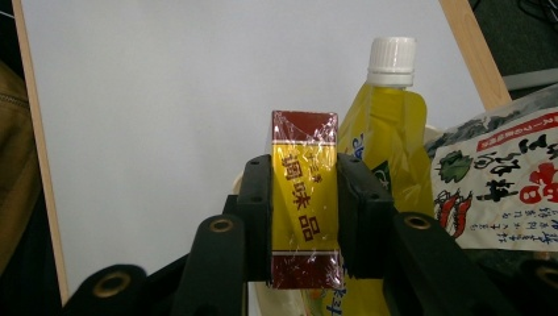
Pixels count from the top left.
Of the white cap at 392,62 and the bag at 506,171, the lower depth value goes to the white cap.
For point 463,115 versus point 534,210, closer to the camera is point 534,210.
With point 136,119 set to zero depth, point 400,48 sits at -16.7 cm.
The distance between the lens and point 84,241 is 26.1 cm.
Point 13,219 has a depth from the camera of 30.6 cm.
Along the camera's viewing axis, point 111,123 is 28.7 cm out.
